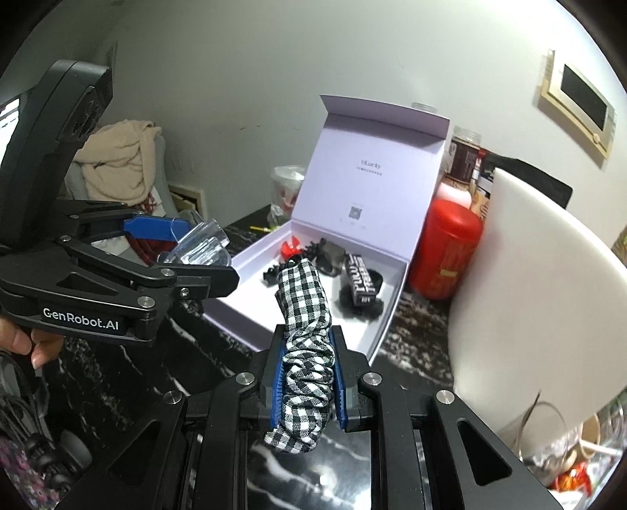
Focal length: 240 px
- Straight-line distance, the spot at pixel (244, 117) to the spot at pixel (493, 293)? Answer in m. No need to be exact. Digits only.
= 0.79
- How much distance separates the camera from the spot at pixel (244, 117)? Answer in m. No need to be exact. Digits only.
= 0.65
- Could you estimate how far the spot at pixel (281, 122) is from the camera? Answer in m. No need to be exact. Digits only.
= 0.60
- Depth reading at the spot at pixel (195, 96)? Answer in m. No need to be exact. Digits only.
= 0.69
